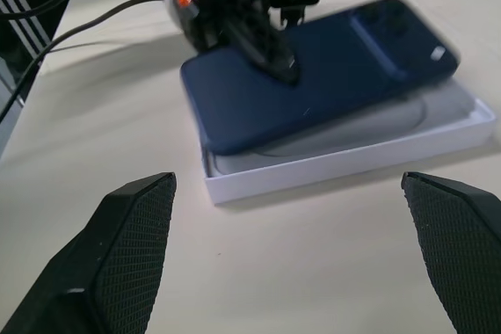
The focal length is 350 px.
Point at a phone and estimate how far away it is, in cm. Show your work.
Position in the image: (370, 53)
Opposite edges: (193, 111), (435, 34)
Apparent span = sqrt((435 - 193)^2 + (111 - 34)^2) = 254 px
True span ≈ 15.8 cm
Distance from the camera = focal length * true span / apparent span = 350 * 15.8 / 254 = 21.8 cm
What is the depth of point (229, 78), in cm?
20.8
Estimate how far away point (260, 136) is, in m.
0.19
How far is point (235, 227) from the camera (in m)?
0.18
